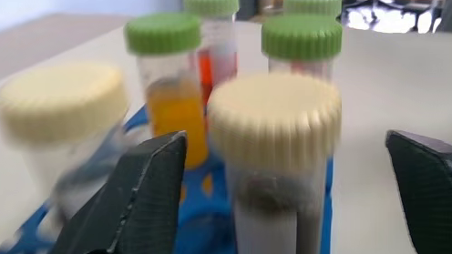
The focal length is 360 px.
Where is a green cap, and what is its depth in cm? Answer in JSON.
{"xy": [292, 36], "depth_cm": 15.0}
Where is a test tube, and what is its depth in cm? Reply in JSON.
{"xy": [164, 39], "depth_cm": 16.5}
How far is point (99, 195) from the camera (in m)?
0.07
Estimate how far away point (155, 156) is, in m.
0.09
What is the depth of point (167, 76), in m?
0.18
